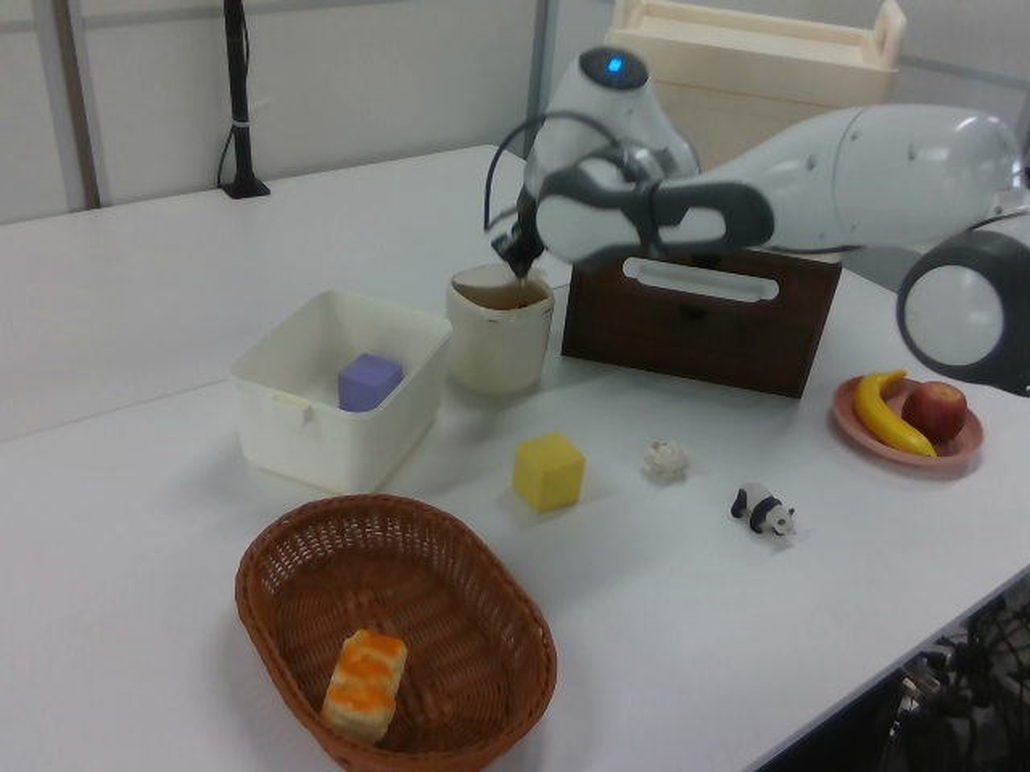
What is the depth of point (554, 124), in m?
0.983
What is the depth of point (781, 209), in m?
0.784
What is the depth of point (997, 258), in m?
0.630
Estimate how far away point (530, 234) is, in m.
1.136
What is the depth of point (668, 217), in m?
0.836
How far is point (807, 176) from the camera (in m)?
0.765
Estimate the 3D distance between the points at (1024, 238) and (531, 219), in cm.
56.4
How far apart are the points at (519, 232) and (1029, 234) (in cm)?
59.4
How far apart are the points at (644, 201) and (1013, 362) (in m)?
0.332
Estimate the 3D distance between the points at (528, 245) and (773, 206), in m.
0.424
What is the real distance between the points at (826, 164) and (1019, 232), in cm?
15.4
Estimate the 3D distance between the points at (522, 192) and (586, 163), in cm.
18.6
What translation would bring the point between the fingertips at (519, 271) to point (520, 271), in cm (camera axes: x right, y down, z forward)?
0.2, 0.2, -1.6
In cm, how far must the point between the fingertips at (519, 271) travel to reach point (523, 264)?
3.0
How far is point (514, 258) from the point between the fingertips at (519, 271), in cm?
8.4
